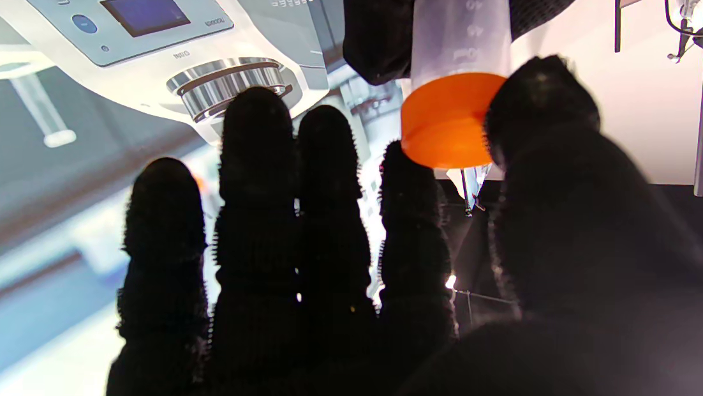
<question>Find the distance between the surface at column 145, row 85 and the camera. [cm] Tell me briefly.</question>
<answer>Looks like 55.8 cm.</answer>
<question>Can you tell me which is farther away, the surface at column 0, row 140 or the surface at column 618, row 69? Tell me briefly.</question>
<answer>Probably the surface at column 618, row 69.</answer>
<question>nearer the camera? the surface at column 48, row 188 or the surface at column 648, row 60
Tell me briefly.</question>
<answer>The surface at column 48, row 188, it seems.</answer>
